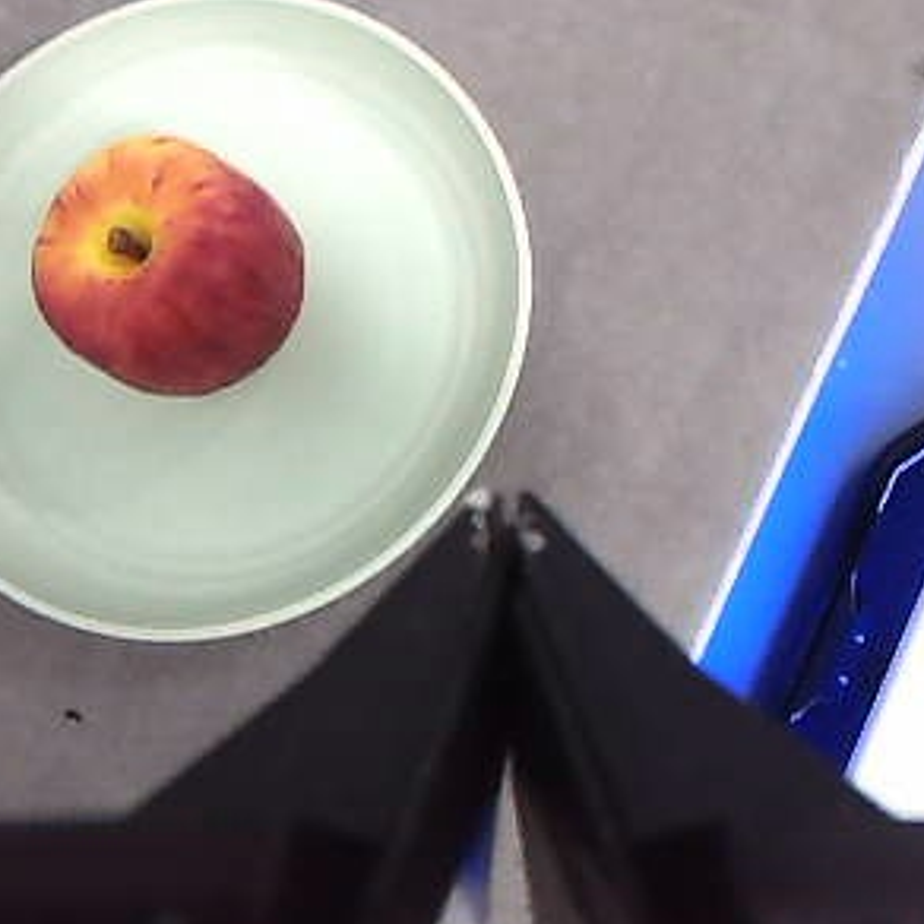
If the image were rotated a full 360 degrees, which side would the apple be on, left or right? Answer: Left
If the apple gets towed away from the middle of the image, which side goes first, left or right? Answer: Left
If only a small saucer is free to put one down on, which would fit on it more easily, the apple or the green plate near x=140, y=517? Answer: The apple
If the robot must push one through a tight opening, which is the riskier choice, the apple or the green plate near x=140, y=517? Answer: The green plate
